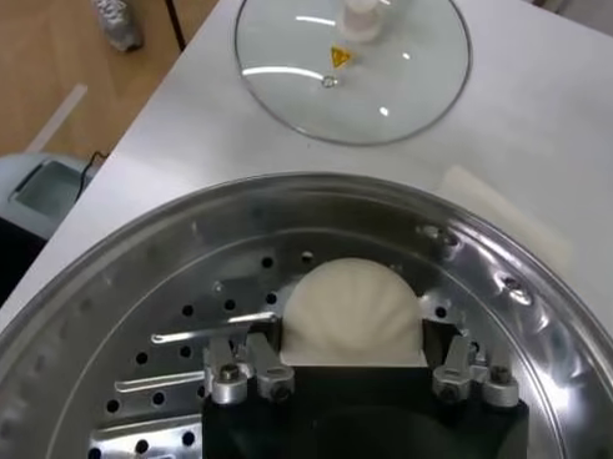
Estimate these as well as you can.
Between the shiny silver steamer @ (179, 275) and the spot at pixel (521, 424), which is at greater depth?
shiny silver steamer @ (179, 275)
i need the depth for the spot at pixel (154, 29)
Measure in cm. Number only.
145.0
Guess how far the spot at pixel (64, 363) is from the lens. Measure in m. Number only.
0.207
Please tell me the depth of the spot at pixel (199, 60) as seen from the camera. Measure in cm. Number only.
48.9
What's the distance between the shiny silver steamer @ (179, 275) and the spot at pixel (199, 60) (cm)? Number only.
33.3
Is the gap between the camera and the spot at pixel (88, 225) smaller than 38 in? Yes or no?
yes
